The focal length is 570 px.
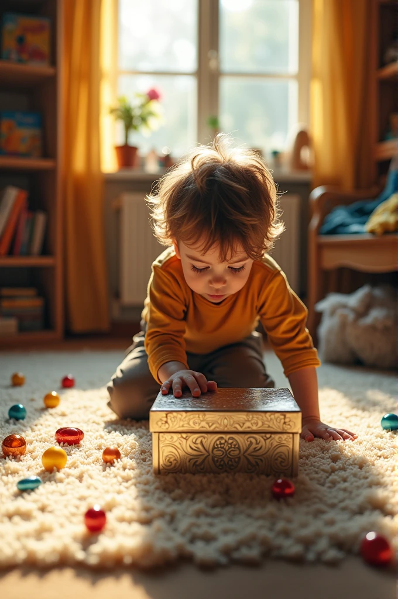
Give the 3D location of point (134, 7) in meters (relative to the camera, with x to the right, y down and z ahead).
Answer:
(-0.29, -1.31, 2.57)

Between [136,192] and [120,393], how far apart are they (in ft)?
4.96

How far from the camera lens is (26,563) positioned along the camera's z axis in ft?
2.01

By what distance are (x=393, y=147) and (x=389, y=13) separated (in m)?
0.63

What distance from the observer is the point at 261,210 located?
95 centimetres

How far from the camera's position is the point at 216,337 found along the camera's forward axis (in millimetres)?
1167

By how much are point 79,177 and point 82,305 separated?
537 millimetres

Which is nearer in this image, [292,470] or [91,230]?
[292,470]

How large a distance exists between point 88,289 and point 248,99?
116 centimetres

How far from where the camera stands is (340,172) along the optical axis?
8.29ft

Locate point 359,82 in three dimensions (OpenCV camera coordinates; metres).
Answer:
(0.70, -0.95, 2.50)

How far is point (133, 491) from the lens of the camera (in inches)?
30.2

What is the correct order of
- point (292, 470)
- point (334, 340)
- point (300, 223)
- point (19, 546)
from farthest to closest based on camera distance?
point (300, 223)
point (334, 340)
point (292, 470)
point (19, 546)

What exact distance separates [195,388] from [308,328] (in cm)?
144

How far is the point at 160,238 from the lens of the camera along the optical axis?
110 centimetres

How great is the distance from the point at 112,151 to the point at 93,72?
341 millimetres

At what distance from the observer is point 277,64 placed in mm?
2688

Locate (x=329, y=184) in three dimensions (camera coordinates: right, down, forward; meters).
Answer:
(0.58, -0.51, 2.53)

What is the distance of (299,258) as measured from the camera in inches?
105

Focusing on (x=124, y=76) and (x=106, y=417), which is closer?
(x=106, y=417)

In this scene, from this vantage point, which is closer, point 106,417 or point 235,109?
point 106,417

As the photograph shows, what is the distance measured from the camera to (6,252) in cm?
228

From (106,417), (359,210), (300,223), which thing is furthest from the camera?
(300,223)
